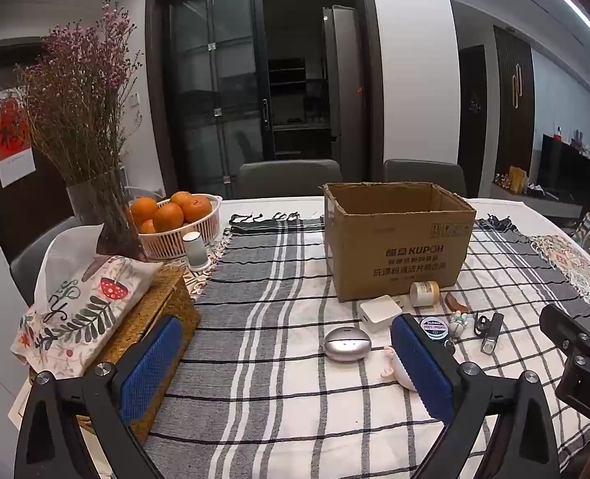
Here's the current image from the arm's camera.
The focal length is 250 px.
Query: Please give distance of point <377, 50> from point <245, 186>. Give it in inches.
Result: Roughly 49.5 inches
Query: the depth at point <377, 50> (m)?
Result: Roughly 1.188 meters
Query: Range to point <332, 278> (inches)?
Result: Roughly 17.7 inches
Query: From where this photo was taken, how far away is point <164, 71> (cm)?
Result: Roughly 135.3 centimeters
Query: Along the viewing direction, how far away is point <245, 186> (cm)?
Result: Roughly 85.8 centimeters
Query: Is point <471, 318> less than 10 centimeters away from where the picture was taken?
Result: No
